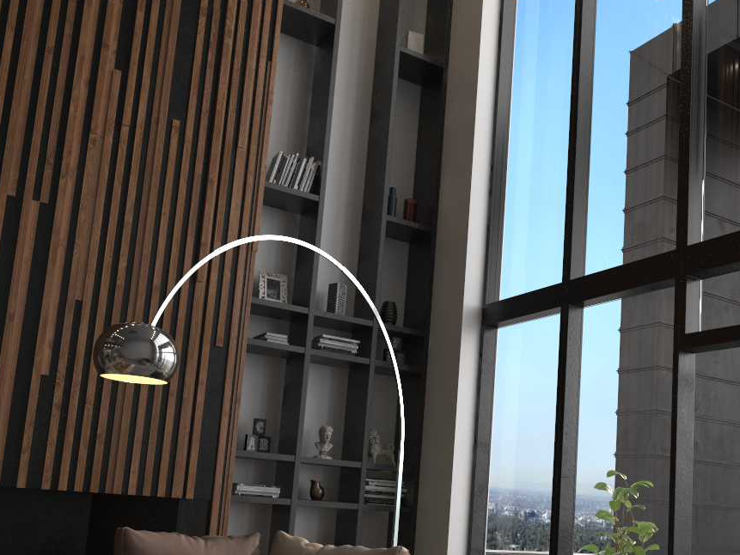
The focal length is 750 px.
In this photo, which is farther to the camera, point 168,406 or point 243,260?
point 243,260

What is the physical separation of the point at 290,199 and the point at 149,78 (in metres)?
1.19

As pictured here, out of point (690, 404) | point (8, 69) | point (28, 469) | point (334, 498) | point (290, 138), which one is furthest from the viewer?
point (290, 138)

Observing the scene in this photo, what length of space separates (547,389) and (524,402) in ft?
0.74

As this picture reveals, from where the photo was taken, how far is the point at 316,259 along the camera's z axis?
211 inches

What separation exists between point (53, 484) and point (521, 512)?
285 centimetres

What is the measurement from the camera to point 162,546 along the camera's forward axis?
3301mm

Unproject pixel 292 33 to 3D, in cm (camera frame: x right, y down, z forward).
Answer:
(-58, -180, 599)

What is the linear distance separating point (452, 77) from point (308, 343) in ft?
8.10

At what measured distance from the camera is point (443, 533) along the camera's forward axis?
16.3ft

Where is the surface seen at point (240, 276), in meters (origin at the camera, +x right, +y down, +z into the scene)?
(-0.83, 0.00, 4.87)

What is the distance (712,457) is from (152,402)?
547 centimetres

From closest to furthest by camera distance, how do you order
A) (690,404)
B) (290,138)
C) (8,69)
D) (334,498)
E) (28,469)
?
(690,404) → (28,469) → (8,69) → (334,498) → (290,138)

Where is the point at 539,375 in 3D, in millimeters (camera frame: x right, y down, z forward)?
(1108, 636, 4874)

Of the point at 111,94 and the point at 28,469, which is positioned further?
the point at 111,94

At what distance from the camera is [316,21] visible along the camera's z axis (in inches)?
229

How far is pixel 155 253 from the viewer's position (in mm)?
4662

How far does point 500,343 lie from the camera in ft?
17.4

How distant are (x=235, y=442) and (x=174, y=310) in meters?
0.90

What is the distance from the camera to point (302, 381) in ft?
16.7

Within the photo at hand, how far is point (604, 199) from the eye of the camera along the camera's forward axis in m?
4.72

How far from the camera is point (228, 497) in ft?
14.8

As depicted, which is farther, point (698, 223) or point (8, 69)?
point (8, 69)
